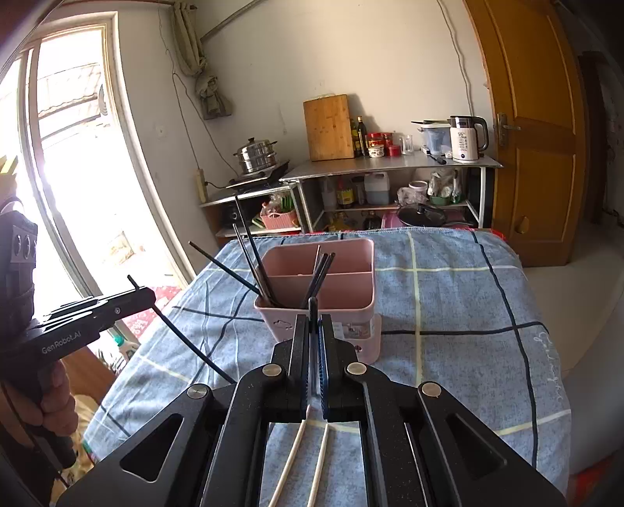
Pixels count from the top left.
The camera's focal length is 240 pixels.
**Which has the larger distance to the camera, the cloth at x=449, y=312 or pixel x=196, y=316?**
pixel x=196, y=316

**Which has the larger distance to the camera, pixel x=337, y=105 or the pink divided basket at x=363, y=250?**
pixel x=337, y=105

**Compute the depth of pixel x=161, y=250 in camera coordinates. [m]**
1.455

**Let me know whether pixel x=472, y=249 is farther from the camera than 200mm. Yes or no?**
yes

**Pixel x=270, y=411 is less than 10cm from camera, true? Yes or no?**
yes

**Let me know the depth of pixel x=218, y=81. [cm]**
137.5

